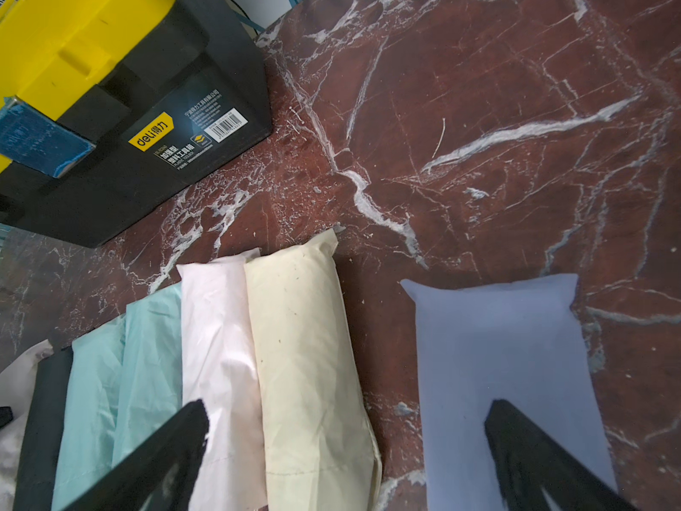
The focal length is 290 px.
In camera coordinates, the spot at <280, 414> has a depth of 6 in.
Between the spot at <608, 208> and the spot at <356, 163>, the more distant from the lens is the spot at <356, 163>.
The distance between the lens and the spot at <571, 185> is 7 in.
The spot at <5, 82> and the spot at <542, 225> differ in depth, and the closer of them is the spot at <542, 225>.
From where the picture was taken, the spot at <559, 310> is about 5 in away.
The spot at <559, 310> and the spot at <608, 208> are 3 in apart.
